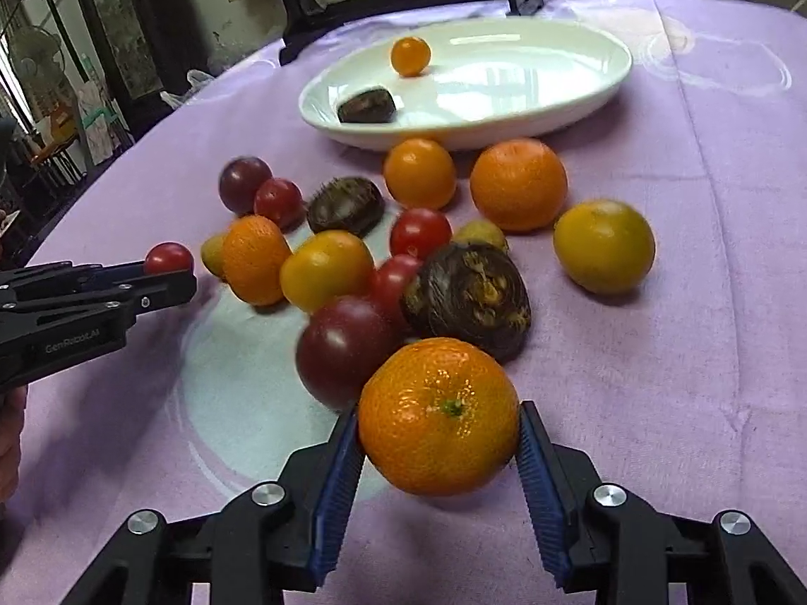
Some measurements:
How far does the dark brown fruit at column 350, row 202 lie from the point of view of this shot? Roughly is fine.
22 cm

How far apart, point to point, are the orange at column 436, row 416 and the yellow fruit at column 601, row 241? Roughly is fine.
9 cm

How far back from the lens is the white plate at column 507, row 78? Roughly is fine.
32 cm

Estimate the distance between the camera and the yellow fruit at column 601, row 241. Roughly is fine.
15 cm

What's the actual width across the orange at column 436, row 416? Roughly is fine.
4 cm

